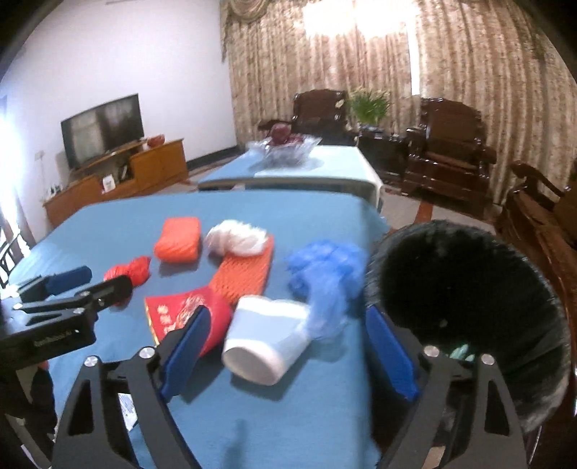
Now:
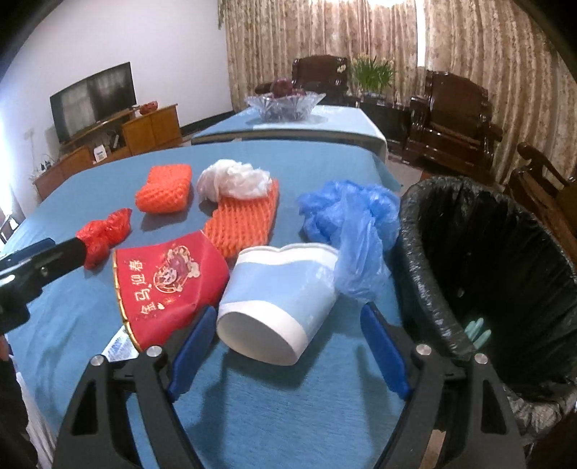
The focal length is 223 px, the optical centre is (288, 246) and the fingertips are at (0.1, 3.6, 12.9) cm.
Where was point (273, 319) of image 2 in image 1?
[263, 352]
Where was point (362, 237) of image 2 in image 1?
[328, 294]
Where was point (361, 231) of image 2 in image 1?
[327, 292]
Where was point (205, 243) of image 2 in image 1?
[214, 294]
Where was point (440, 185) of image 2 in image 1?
[413, 233]
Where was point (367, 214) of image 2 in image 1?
[334, 275]
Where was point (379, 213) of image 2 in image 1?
[344, 273]
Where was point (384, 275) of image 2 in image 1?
[345, 324]
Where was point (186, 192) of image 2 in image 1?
[197, 245]
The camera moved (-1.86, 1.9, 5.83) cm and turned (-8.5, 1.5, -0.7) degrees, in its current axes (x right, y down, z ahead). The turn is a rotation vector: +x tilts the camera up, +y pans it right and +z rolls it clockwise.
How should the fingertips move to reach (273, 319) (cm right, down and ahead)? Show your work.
Match in image 1: (263, 352)
Lens distortion: too large to triangulate
Depth ≈ 10.0 cm
Right of the camera = (x - centre x) · depth / focal length = (273 - 288) · 10.0 / 223 = -0.7 cm
Down from the camera = (y - centre y) · depth / focal length = (319 - 246) · 10.0 / 223 = 3.3 cm
From the fingertips = (right, down, depth) - fingertips = (-0.7, 3.3, 10.0) - (0.1, 3.6, 12.9) = (-0.8, -0.3, -2.9) cm
Between the fingers? maybe
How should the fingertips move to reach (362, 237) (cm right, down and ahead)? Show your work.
Match in image 1: (328, 294)
Lens distortion: small
Corrected for the turn = (328, 294) rotated by (8.5, -1.5, 0.7) degrees = (321, 261)
Shift in x = 321 - 362 = -41 px
Pixels from centre = 321 - 288 = 33 px
Depth = (focal length · move right - pixels from centre · move ahead) / shift = (223 · (-1.86) - 33 · 5.83) / (-41) = (-414.78 - 192.39) / (-41) = -607.17 / (-41) = 14.8 cm
Right of the camera ≈ 5.1 cm
Down from the camera ≈ -0.6 cm
From the fingertips = (right, down, depth) - fingertips = (5.1, -0.6, 14.8) - (0.1, 3.6, 12.9) = (5.0, -4.2, 1.9) cm
Between the fingers? no
